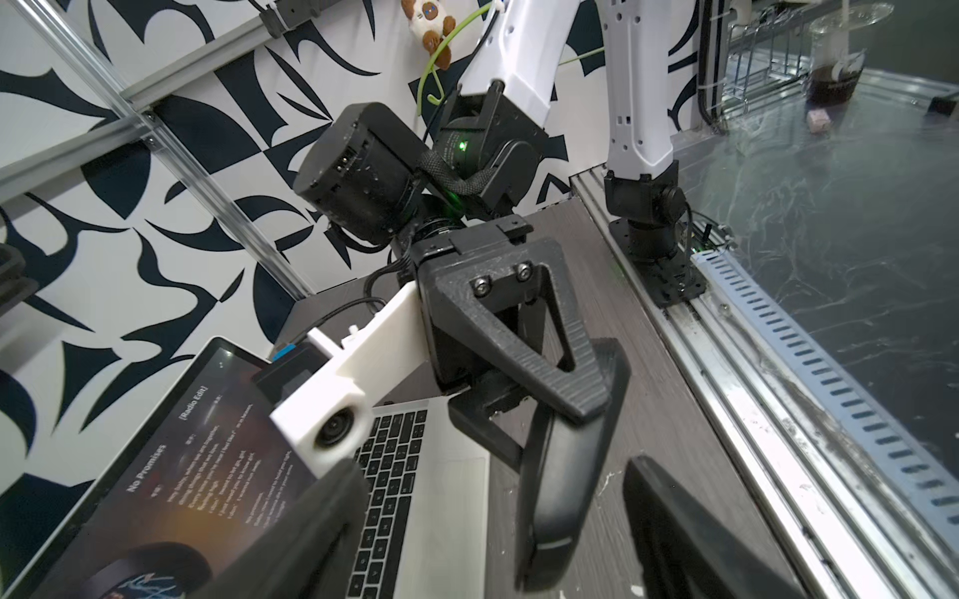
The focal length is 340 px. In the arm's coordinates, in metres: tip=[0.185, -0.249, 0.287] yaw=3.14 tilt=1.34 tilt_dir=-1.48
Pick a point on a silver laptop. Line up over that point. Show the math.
Silver laptop: at (430, 493)
Going straight down, the gripper lands at: (512, 503)
Gap right in the picture ~ -0.175 m
Gap up in the picture ~ 0.105 m
Picture right, in the arm's axes = (cos(yaw), sin(yaw)) = (cos(3.14), sin(3.14)) = (-1.000, 0.002)
Picture up, in the arm's axes = (-sin(yaw), cos(yaw)) = (-0.002, -1.000)
Move = gap right * picture right + gap up * picture up = -0.175 * (-1.000, 0.002) + 0.105 * (-0.002, -1.000) = (0.175, -0.105) m
New position = tip + move = (0.185, -0.249) + (0.175, -0.105) = (0.360, -0.354) m
Length of the move = sqrt(0.175**2 + (-0.105)**2) = 0.204 m
Lined up before the move (within 0.02 m)? 0.204 >= 0.02, so no
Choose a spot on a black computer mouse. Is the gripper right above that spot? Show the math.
Black computer mouse: at (565, 467)
Going straight down, the gripper lands at: (512, 503)
Gap right in the picture ~ 0.019 m
Gap up in the picture ~ 0.006 m
Picture right, in the arm's axes = (cos(yaw), sin(yaw)) = (cos(3.14), sin(3.14)) = (-1.000, 0.002)
Picture up, in the arm's axes = (-sin(yaw), cos(yaw)) = (-0.002, -1.000)
Move = gap right * picture right + gap up * picture up = 0.019 * (-1.000, 0.002) + 0.006 * (-0.002, -1.000) = (-0.019, -0.006) m
New position = tip + move = (0.185, -0.249) + (-0.019, -0.006) = (0.166, -0.255) m
Length of the move = sqrt((-0.019)**2 + (-0.006)**2) = 0.01992 m
Lined up (within 0.02 m)? 0.01992 < 0.02, so yes
